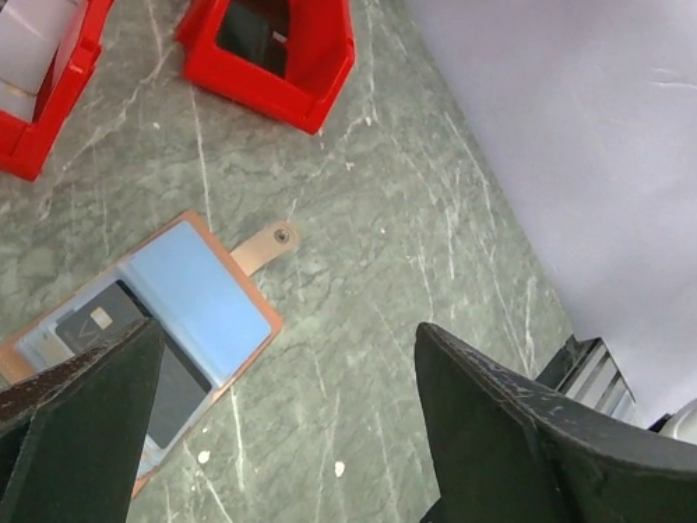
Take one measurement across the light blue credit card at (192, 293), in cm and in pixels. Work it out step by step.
Physical size: about 9.6 cm
Edges: (150, 242), (246, 360)
Apparent size = sqrt((246 - 150)^2 + (360 - 242)^2) = 152 px
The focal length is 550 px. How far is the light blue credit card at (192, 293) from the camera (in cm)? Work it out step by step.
Depth = focal length * physical size / apparent size = 550 * 9.6 / 152 = 34.7 cm
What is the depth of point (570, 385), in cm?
62.3
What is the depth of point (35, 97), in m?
0.33
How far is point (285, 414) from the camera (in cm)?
37.1
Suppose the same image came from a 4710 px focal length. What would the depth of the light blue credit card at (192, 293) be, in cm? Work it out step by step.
Depth = focal length * physical size / apparent size = 4710 * 9.6 / 152 = 297.5 cm
